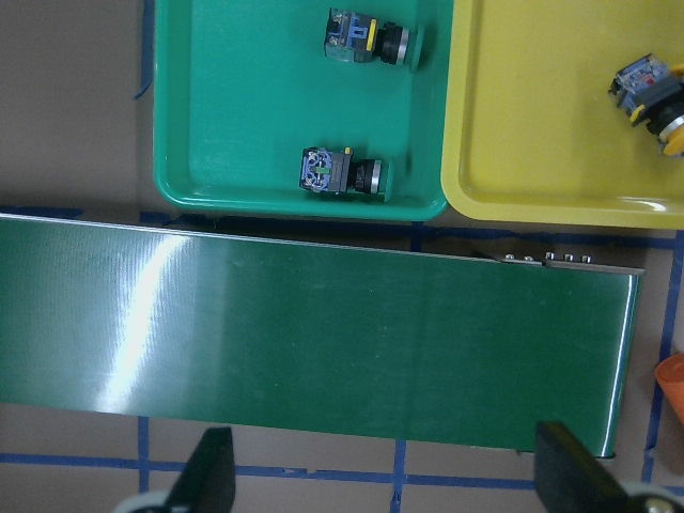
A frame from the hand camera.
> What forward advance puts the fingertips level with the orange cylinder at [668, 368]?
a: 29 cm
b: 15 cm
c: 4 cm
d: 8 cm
a: 29 cm
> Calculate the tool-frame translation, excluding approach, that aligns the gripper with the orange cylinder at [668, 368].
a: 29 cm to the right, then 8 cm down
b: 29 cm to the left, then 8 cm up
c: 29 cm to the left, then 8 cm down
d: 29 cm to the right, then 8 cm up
a: 29 cm to the right, then 8 cm down
